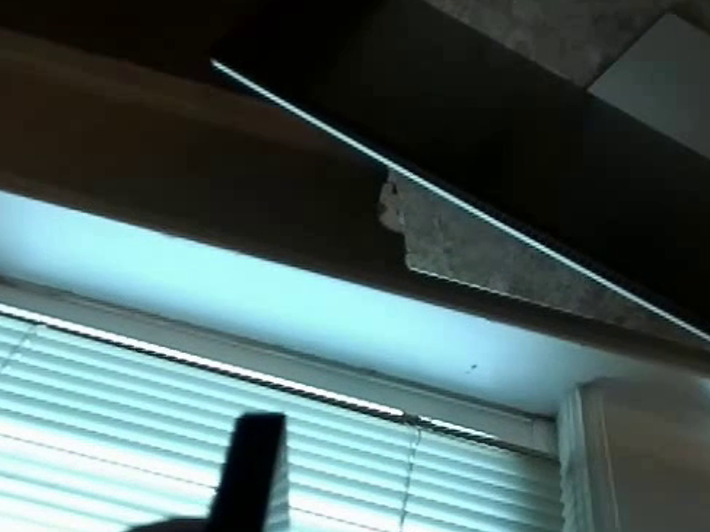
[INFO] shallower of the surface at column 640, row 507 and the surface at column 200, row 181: surface at column 640, row 507
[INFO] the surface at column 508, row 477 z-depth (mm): 850
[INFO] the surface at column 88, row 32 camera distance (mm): 1416
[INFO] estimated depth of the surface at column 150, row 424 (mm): 804
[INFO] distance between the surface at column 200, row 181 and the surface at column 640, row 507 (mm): 594
